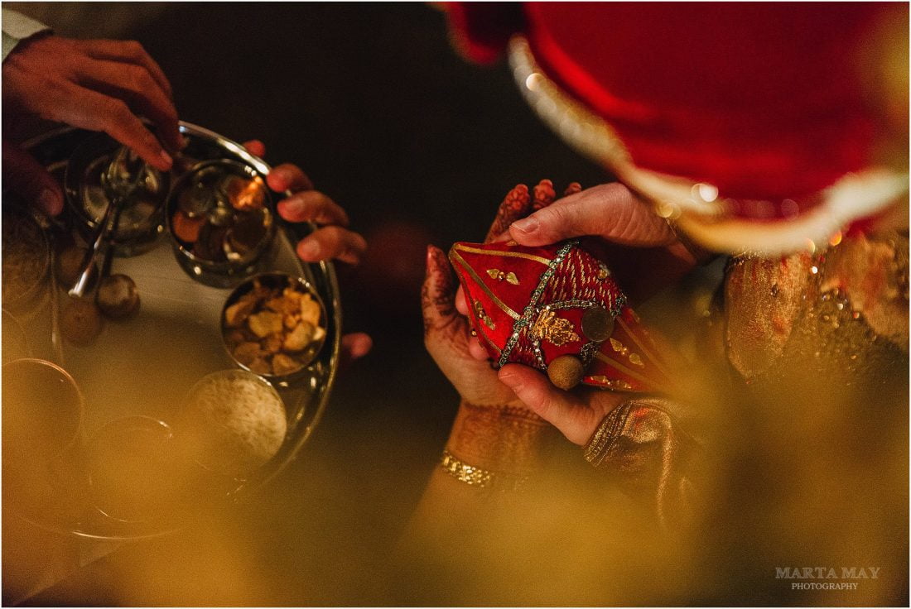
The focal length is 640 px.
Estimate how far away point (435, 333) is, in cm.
50.8
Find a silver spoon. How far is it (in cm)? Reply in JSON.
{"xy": [116, 194], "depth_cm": 44.2}
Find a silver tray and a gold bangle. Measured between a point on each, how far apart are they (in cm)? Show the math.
Silver tray: at (175, 344), depth ≈ 44.7 cm
Gold bangle: at (480, 475), depth ≈ 50.6 cm
Difference in the image plane ≈ 24.0 cm
Depth difference = 50.6 - 44.7 = 5.9 cm
Total distance = sqrt(difference in the image plane^2 + depth difference^2) = sqrt(24.0^2 + 5.9^2) = 24.7 cm
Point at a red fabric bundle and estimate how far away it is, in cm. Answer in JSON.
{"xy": [556, 315], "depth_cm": 37.9}
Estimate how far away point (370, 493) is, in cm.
57.4
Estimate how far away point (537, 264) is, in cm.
38.7
